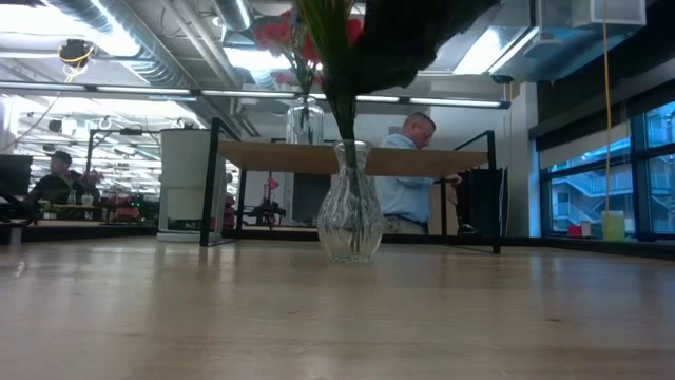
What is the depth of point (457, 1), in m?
0.276
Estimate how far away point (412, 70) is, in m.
0.362
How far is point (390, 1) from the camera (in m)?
0.322
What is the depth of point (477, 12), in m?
0.279
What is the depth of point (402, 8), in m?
0.251
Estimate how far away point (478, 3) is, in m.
0.276
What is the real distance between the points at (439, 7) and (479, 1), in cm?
9.0
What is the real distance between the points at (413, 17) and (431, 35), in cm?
4.1
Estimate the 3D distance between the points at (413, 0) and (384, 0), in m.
0.128
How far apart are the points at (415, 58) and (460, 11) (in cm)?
8.1
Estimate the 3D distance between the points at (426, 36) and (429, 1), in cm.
2.2
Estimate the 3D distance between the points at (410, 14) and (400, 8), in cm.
1.0
